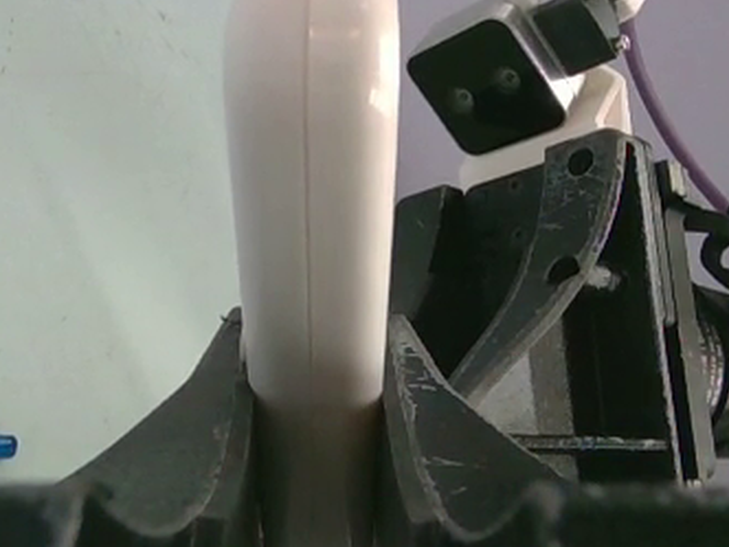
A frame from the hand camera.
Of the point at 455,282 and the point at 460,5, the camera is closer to the point at 455,282.
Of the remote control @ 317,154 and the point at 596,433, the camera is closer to the remote control @ 317,154.
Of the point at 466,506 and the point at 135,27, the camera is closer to the point at 466,506.
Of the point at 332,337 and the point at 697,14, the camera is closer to the point at 332,337.
